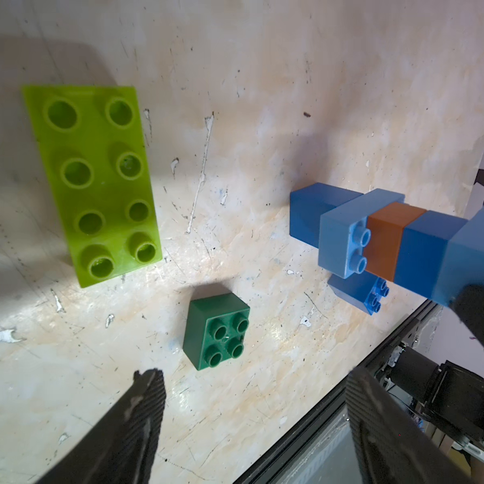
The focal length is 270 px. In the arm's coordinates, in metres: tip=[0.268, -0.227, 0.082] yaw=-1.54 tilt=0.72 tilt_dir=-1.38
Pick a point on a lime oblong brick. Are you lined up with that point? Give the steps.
Lime oblong brick: at (95, 180)
Going straight down, the gripper lands at: (166, 294)
Gap right in the image ≈ -0.027 m
Gap up in the image ≈ 0.064 m
Image right, in the arm's axes = (cos(yaw), sin(yaw)) = (cos(-1.54), sin(-1.54)) = (0.031, -1.000)
Image up, in the arm's axes = (-sin(yaw), cos(yaw)) = (1.000, 0.031)
Move = gap right × image right + gap up × image up = -0.027 × (0.031, -1.000) + 0.064 × (1.000, 0.031) = (0.063, 0.029) m
New position = tip + move = (0.268, -0.227) + (0.063, 0.029) = (0.331, -0.198) m
Distance to move = √(0.063² + 0.029²) = 0.069 m
Lined up (within 0.02 m)? 0.069 ≥ 0.02, so no
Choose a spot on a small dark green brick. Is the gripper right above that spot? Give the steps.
Small dark green brick: at (217, 331)
Going straight down, the gripper lands at: (166, 294)
Gap right in the image ≈ 0.018 m
Gap up in the image ≈ -0.022 m
Image right, in the arm's axes = (cos(yaw), sin(yaw)) = (cos(-1.54), sin(-1.54)) = (0.031, -1.000)
Image up, in the arm's axes = (-sin(yaw), cos(yaw)) = (1.000, 0.031)
Move = gap right × image right + gap up × image up = 0.018 × (0.031, -1.000) + (-0.022) × (1.000, 0.031) = (-0.021, -0.019) m
New position = tip + move = (0.268, -0.227) + (-0.021, -0.019) = (0.247, -0.246) m
Distance to move = √((-0.021)² + (-0.019)²) = 0.028 m
Lined up (within 0.02 m)? 0.028 ≥ 0.02, so no
